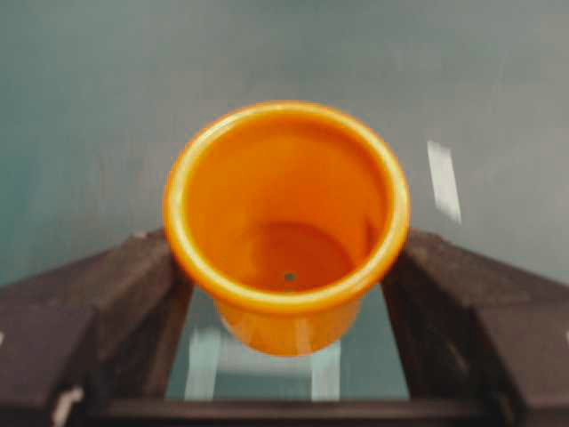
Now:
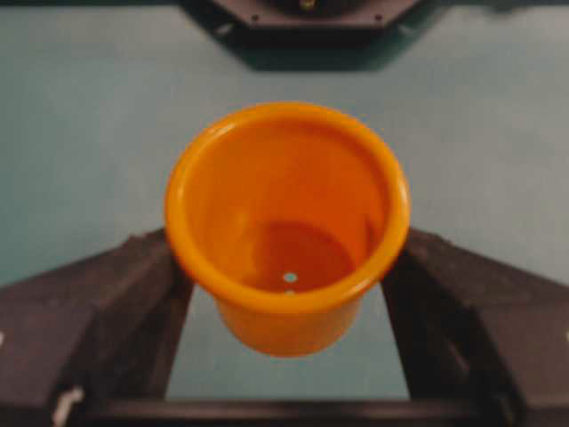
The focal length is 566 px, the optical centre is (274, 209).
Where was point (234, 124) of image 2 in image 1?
moved
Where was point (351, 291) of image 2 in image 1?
moved
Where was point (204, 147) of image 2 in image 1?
moved
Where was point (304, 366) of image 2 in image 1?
hidden
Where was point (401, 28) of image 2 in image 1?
out of view
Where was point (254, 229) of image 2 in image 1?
moved
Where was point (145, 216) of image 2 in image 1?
[163, 19]
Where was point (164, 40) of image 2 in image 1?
out of view
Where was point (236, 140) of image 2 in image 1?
moved
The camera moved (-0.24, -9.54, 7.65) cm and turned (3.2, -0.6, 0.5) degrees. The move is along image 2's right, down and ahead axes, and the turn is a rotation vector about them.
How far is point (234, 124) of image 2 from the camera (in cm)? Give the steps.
Match in image 1: it moved, so can't triangulate
Estimated depth ≈ 13.4 cm
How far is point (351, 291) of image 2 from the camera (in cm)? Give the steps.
Match in image 1: it moved, so can't triangulate
Estimated depth ≈ 10.9 cm
